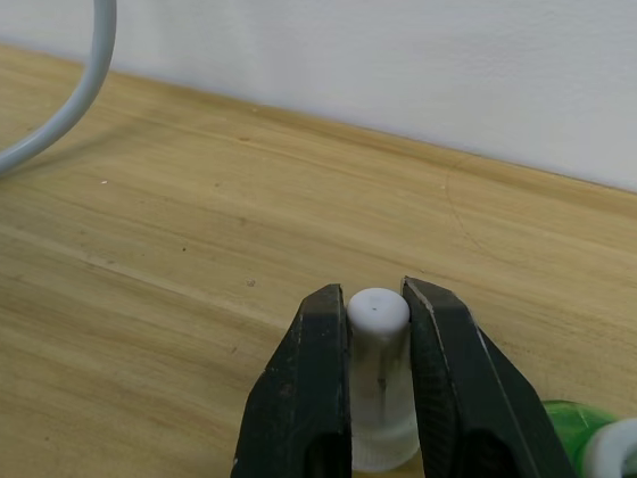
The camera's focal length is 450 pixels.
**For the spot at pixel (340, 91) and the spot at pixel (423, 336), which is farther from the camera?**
The spot at pixel (340, 91) is farther.

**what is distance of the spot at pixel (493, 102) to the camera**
Estimated at 18.0 cm.

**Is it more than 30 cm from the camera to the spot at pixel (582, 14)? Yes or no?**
No

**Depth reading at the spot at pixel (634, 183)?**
Roughly 17.9 cm from the viewpoint.

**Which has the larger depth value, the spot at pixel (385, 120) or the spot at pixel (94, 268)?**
The spot at pixel (385, 120) is farther.

